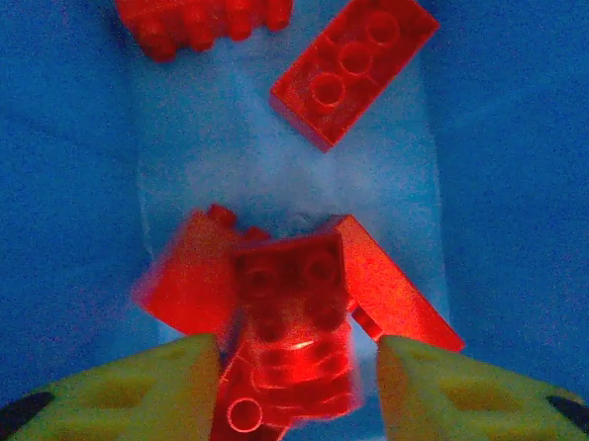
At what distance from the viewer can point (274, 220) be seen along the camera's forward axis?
0.163 m

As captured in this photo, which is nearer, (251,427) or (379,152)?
(251,427)

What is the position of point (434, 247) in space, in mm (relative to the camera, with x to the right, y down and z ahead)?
(61, 12, 170)

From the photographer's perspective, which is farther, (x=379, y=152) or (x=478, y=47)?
(x=379, y=152)

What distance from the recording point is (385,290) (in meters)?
0.137

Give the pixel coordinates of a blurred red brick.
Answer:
(296, 313)

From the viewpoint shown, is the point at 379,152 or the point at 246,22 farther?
the point at 379,152

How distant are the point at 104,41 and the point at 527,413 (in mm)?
159

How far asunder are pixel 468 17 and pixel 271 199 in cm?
10.0

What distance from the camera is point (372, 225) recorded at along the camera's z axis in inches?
6.58

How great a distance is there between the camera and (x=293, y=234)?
6.47 inches

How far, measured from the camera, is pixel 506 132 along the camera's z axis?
125 millimetres

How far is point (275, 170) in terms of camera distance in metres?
0.163

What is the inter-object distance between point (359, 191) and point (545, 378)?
92 millimetres

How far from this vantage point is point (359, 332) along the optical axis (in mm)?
168

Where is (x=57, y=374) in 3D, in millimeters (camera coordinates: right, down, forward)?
(-57, 37, 93)

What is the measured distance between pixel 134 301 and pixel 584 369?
0.143 m

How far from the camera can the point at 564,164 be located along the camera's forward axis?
0.103 meters
